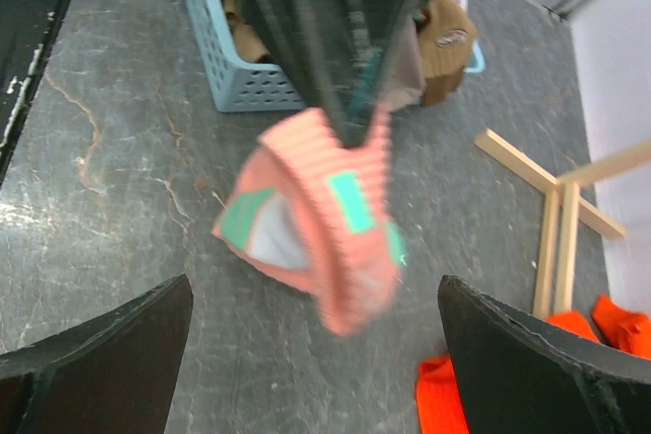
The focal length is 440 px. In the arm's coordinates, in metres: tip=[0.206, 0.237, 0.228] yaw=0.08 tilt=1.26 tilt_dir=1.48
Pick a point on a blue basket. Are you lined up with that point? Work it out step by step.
Blue basket: at (251, 86)
Where the gripper would land if lowered straight down: (183, 338)
Error right in the image ~ 0.024 m
Error up in the image ~ 0.203 m
Image right, in the arm's axes = (cos(yaw), sin(yaw)) = (cos(0.08), sin(0.08)) = (0.997, 0.080)
Image up, in the arm's axes = (-sin(yaw), cos(yaw)) = (-0.080, 0.997)
Move = error right * image right + error up * image up = 0.024 * (0.997, 0.080) + 0.203 * (-0.080, 0.997) = (0.008, 0.204) m
Goal = tip + move = (0.206, 0.237) + (0.008, 0.204) = (0.214, 0.441) m
Length of the move = sqrt(0.008**2 + 0.204**2) = 0.204 m
Lined up (within 0.02 m)? 0.204 >= 0.02, so no
